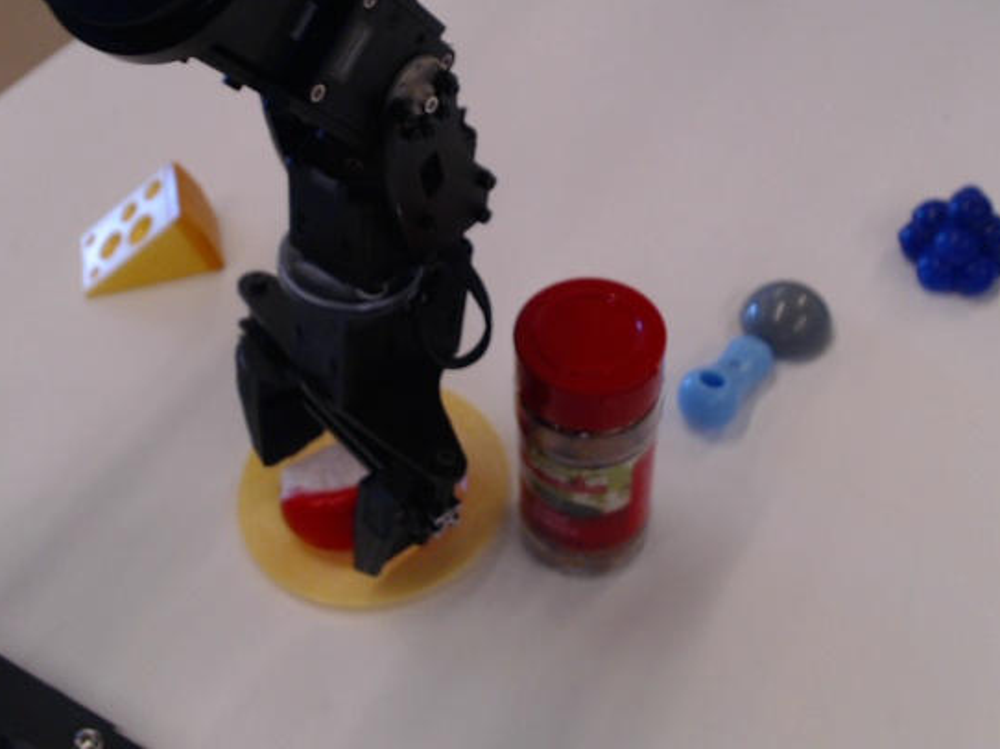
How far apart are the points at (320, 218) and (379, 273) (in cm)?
2.1
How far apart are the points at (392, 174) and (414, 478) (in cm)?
10.5
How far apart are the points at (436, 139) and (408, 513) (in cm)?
12.3
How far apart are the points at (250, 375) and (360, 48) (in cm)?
15.8
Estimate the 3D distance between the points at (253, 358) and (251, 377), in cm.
0.6
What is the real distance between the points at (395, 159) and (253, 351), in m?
0.13
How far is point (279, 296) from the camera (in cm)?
35.7
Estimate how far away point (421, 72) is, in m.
0.25
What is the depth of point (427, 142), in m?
0.27
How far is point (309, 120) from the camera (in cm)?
23.1
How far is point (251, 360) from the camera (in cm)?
35.7
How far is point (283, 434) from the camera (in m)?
0.39
